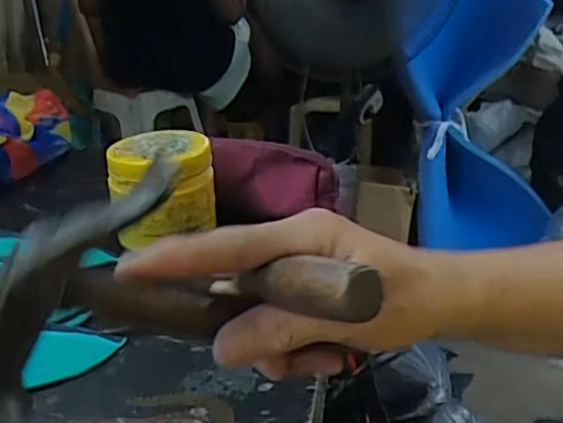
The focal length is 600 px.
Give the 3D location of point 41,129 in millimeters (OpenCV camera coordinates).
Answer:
(-310, -105, 768)

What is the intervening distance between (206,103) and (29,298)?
1855 millimetres

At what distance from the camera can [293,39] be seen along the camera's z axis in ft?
4.908

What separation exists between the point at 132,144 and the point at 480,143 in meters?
1.446

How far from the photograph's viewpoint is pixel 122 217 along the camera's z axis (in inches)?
8.04

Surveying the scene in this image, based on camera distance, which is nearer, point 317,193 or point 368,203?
point 317,193

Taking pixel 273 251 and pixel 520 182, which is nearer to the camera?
pixel 273 251

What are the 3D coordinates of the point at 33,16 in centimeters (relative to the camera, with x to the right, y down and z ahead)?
(-108.6, -85.2, 261.8)

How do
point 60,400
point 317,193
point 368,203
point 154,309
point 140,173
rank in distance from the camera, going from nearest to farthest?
1. point 154,309
2. point 60,400
3. point 140,173
4. point 317,193
5. point 368,203

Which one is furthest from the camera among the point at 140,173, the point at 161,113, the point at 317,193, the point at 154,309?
the point at 161,113

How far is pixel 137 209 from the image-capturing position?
8.05 inches

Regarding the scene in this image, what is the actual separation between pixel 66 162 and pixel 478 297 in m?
0.630

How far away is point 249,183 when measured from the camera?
23.88 inches

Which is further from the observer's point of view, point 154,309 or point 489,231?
point 489,231

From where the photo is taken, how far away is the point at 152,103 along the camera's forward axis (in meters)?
1.837

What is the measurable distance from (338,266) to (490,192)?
1668mm

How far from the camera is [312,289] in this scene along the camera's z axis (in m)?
0.226

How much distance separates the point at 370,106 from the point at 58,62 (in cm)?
166.1

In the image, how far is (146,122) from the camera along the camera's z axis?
1.915m

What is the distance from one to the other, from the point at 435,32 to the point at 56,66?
1823mm

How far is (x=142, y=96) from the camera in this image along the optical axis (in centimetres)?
179.2

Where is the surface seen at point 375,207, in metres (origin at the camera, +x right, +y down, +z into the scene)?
(0.262, -0.012, 1.678)

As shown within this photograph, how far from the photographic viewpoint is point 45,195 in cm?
70.1
